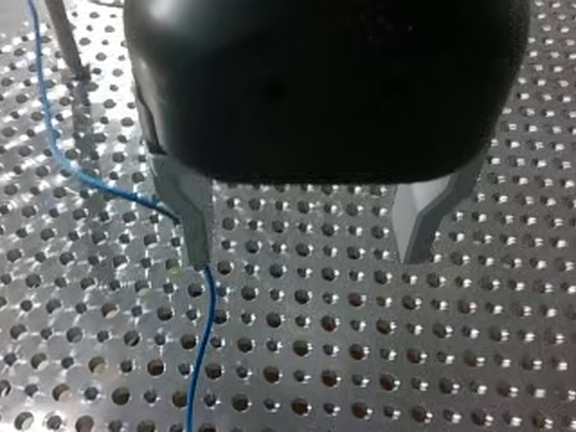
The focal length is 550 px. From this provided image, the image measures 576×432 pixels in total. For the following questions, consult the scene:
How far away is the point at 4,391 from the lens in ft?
0.841

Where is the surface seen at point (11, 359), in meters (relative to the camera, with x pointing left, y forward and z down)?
(0.136, 0.262, 0.070)

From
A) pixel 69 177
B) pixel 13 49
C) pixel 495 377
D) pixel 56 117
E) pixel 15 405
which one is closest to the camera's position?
pixel 15 405

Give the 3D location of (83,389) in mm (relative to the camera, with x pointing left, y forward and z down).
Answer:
(97, 254, 82)

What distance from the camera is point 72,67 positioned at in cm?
35.5

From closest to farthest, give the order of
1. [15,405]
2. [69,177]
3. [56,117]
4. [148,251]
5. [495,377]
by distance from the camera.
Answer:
[15,405], [495,377], [148,251], [69,177], [56,117]

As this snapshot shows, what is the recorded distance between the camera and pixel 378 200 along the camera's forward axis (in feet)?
1.051

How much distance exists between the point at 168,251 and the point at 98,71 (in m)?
0.149

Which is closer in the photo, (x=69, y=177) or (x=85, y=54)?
(x=69, y=177)

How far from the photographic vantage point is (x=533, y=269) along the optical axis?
0.302 m

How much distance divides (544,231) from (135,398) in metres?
0.238

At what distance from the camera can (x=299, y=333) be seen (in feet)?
0.900

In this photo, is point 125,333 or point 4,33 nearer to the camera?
point 125,333

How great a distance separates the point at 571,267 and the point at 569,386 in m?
0.067

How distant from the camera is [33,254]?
290 mm

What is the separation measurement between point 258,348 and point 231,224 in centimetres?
7.6

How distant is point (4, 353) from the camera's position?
0.261 metres

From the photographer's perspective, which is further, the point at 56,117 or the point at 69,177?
the point at 56,117

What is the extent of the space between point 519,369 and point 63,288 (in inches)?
9.17

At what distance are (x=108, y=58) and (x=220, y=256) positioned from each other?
172 mm

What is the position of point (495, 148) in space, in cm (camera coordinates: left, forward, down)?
(-12.8, 34.7, -4.2)

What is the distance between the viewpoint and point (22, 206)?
30.6cm

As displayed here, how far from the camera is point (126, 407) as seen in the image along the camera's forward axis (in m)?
0.250
